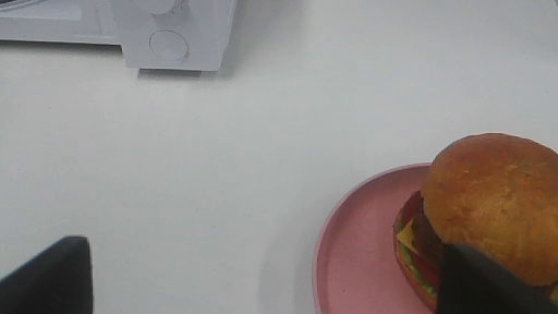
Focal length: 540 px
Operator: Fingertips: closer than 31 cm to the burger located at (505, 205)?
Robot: yep
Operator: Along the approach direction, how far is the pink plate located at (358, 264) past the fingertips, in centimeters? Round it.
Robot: approx. 21 cm
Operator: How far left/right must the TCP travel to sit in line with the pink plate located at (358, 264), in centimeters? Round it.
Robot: 6 cm right
